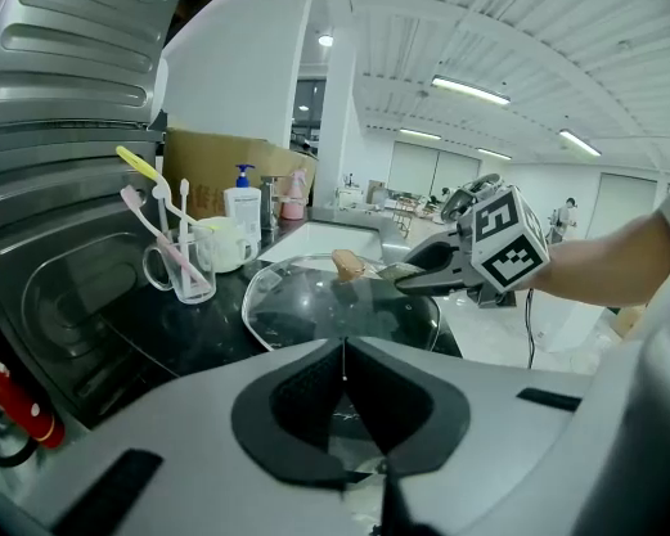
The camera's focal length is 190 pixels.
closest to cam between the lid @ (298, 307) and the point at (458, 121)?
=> The lid @ (298, 307).
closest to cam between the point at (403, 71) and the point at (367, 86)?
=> The point at (403, 71).
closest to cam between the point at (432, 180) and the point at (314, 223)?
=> The point at (314, 223).
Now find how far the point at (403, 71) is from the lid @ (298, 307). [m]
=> About 3.86m.
